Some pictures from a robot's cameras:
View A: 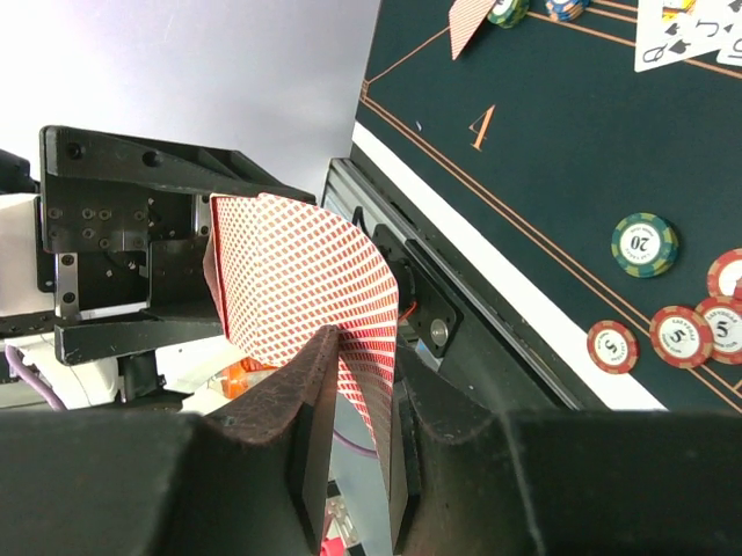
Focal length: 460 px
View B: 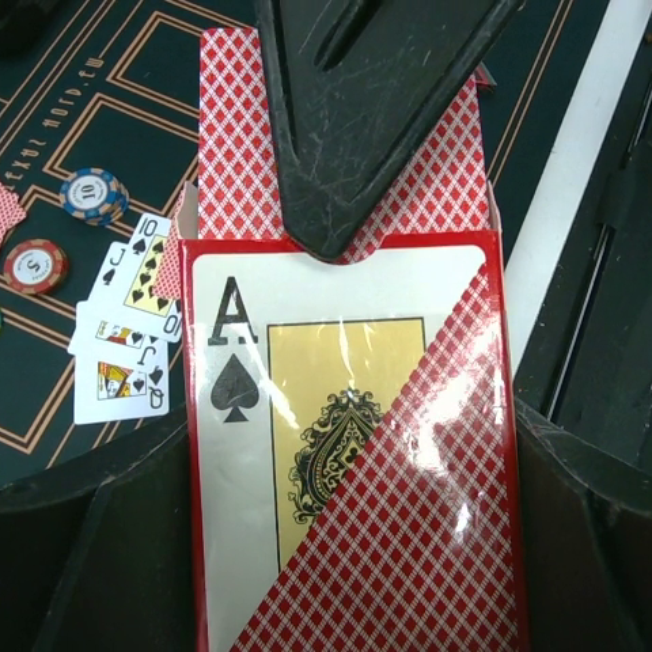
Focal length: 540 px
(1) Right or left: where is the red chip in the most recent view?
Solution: Left.
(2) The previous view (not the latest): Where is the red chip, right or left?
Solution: Right.
